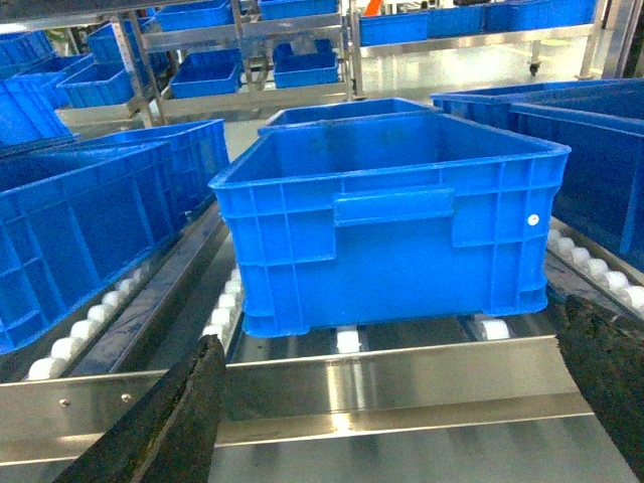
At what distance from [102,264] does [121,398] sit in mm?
255

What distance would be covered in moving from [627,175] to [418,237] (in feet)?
0.976

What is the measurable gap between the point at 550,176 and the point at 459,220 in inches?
3.53

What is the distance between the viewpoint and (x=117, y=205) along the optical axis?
0.582 m

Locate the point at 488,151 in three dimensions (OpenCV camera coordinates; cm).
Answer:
(20.9, -13.0, 53.1)

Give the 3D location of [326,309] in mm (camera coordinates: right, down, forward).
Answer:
(-4, 61, 410)

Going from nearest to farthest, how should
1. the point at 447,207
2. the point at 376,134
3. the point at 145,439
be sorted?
the point at 145,439 < the point at 447,207 < the point at 376,134

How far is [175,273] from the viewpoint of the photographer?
0.580 metres

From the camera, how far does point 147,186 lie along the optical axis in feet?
2.178

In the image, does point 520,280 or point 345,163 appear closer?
point 520,280

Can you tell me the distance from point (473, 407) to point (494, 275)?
12.9 centimetres

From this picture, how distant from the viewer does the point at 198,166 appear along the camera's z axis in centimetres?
89.9

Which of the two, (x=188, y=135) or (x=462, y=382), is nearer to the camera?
(x=462, y=382)

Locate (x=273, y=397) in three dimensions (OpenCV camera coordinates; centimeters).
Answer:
(-5.5, 14.3, 38.5)

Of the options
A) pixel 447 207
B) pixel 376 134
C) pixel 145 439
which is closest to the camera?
pixel 145 439

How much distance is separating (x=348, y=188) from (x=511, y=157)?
14.4 cm

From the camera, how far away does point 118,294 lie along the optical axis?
0.536 m

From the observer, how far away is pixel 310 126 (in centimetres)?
77.1

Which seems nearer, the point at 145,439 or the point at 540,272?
the point at 145,439

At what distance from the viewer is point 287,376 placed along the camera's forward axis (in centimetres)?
37.8

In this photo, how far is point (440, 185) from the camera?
0.343 meters

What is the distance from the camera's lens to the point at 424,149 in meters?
0.784

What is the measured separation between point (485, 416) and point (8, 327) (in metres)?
0.498
